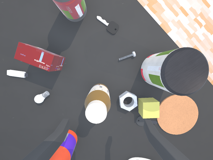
The distance from the camera to the can at (176, 71) is 17.9 centimetres.
The depth gap between the bottle at (97, 104) and the farther key at (141, 121) is 13.5 centimetres.
From the nut at (130, 105) to the can at (176, 71) it is 13.8 centimetres.
